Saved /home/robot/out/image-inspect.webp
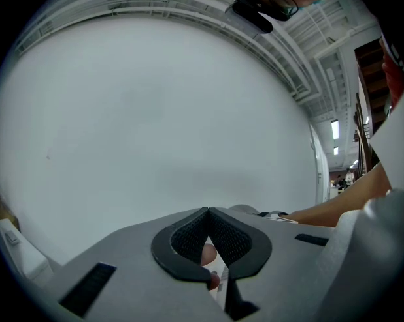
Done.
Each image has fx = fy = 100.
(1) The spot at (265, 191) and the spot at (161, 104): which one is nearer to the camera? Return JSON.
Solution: {"result": "spot at (161, 104)"}
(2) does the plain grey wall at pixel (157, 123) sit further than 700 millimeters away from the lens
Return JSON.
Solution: {"result": false}
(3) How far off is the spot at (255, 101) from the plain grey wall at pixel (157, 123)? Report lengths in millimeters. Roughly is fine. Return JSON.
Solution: {"result_mm": 622}
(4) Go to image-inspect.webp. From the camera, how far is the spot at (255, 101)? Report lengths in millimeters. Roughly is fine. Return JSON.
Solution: {"result_mm": 550}
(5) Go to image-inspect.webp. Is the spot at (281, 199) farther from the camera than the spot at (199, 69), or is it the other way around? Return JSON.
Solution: {"result": "spot at (281, 199)"}
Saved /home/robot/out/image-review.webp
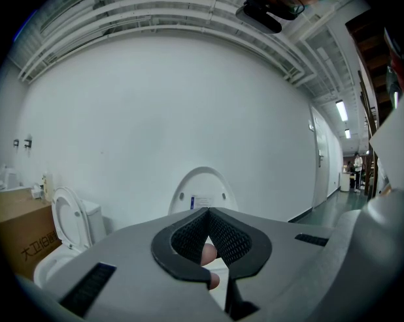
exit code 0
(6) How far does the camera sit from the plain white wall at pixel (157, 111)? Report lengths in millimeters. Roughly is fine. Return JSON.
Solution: {"result_mm": 633}
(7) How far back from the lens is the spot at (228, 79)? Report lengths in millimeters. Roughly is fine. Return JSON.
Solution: {"result_mm": 770}
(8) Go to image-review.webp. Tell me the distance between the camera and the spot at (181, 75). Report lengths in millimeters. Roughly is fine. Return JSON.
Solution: {"result_mm": 678}
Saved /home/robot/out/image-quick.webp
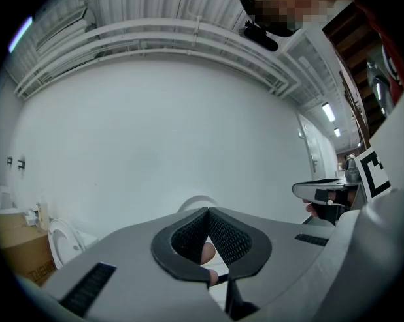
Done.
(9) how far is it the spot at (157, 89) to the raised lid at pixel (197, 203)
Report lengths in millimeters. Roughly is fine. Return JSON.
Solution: {"result_mm": 1032}
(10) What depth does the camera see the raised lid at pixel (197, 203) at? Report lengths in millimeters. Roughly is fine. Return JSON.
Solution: {"result_mm": 591}
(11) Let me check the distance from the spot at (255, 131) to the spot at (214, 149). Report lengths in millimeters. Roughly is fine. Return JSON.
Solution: {"result_mm": 534}
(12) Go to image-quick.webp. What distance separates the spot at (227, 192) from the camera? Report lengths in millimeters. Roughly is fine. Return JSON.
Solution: {"result_mm": 711}
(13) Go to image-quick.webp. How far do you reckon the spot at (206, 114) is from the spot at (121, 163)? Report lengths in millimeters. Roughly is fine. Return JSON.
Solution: {"result_mm": 774}
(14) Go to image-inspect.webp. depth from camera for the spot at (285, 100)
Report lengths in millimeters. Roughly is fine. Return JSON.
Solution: {"result_mm": 844}
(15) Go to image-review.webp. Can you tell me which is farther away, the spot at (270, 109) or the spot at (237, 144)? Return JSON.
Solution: {"result": "spot at (270, 109)"}
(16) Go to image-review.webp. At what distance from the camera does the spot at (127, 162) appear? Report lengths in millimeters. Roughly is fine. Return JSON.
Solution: {"result_mm": 581}
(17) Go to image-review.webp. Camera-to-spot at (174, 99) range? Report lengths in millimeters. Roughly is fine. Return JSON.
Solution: {"result_mm": 661}
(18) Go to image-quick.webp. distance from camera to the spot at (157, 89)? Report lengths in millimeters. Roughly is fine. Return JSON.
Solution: {"result_mm": 767}
